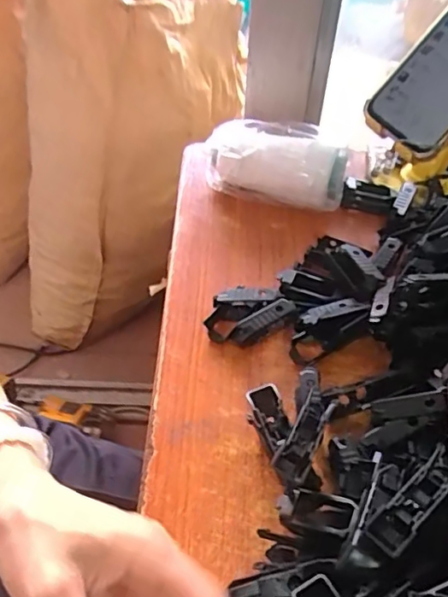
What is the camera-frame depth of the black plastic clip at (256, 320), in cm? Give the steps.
Edge pixels: (211, 313), (295, 317)
Real span parallel to the image plane ≈ 6.0 cm
Span in the image = sqrt((295 - 211)^2 + (317 - 313)^2) = 84 px
Focal length ≈ 540 px
Depth = focal length * real span / span in the image = 540 * 6.0 / 84 = 38.6 cm
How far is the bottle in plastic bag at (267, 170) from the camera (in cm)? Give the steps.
Edge pixels: (204, 143), (346, 174)
Real span parallel to the image plane ≈ 12.5 cm
Span in the image = sqrt((346 - 204)^2 + (174 - 143)^2) = 145 px
Depth = focal length * real span / span in the image = 540 * 12.5 / 145 = 46.6 cm
